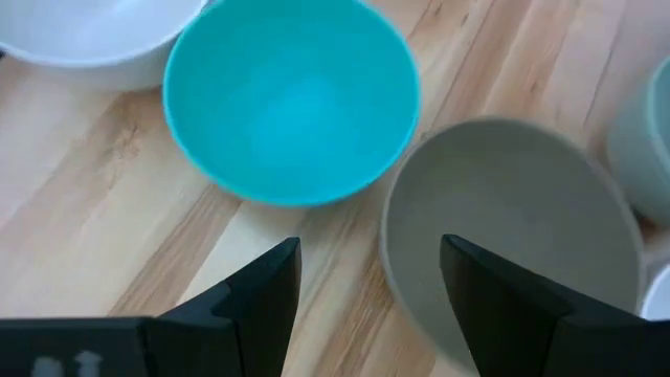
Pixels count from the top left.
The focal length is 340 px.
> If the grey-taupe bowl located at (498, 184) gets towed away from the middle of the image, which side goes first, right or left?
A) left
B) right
B)
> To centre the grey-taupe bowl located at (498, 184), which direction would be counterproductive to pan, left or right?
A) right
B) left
B)
